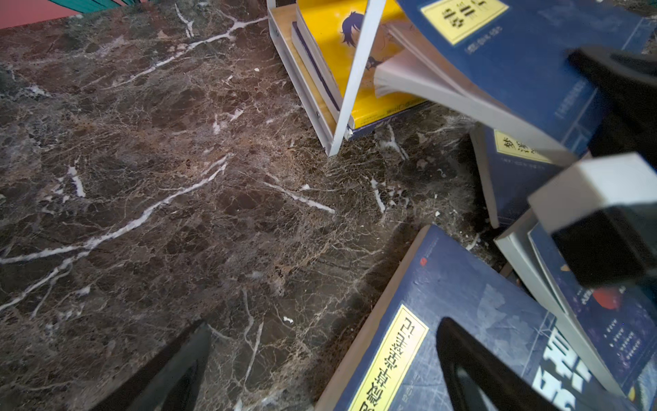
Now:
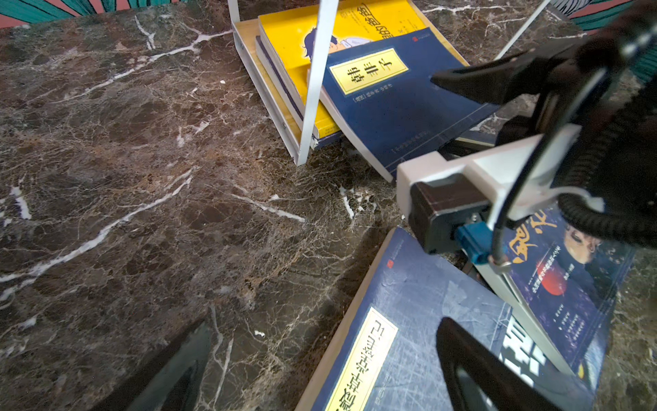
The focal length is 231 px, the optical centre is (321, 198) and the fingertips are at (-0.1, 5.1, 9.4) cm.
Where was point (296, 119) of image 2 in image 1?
[330, 108]
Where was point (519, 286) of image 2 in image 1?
[566, 295]
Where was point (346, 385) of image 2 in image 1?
[373, 379]
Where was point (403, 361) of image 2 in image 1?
[433, 361]
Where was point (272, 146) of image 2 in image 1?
[304, 135]
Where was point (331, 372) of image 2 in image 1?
[359, 364]
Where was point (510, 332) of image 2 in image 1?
[551, 344]
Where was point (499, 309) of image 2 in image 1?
[541, 318]
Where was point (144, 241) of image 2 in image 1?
[182, 224]
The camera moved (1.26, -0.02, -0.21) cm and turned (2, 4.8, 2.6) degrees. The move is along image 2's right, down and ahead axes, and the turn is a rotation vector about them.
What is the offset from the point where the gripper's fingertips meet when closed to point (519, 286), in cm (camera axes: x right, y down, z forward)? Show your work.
Match in image 1: (566, 295)
Lens distortion: small
Corrected for the turn = (566, 295) rotated by (-2, -4.8, -2.6) degrees = (535, 286)
Shift in x = 535 - 519 = 16 px
Pixels from centre = 535 - 321 = 214 px
Depth = (focal length * move right - pixels from centre * move ahead) / shift = (231 * 1.26 - 214 * (-0.21)) / 16 = (291.06 - (-44.94)) / 16 = 336 / 16 = 21.0 cm
Right of the camera: about 18.1 cm
Down from the camera: about 7.5 cm
Offset = (right, down, depth) - fingertips = (18.1, 7.5, 21.0) - (-0.1, 5.1, 9.4) = (18.2, 2.4, 11.6) cm
Is that point where the fingertips would close? no
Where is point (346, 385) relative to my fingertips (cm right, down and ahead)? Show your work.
Match in image 1: (373, 379)
Lens distortion: small
Corrected for the turn = (373, 379) rotated by (-2, -4.8, -2.6) degrees = (363, 387)
Shift in x = 363 - 346 = 17 px
Pixels from centre = 363 - 321 = 42 px
Depth = (focal length * move right - pixels from centre * move ahead) / shift = (231 * 1.26 - 42 * (-0.21)) / 17 = (291.06 - (-8.82)) / 17 = 299.88 / 17 = 17.6 cm
Right of the camera: about 1.9 cm
Down from the camera: about 13.3 cm
Offset = (right, down, depth) - fingertips = (1.9, 13.3, 17.6) - (-0.1, 5.1, 9.4) = (2.0, 8.2, 8.2) cm
Is that point where the fingertips would close? no
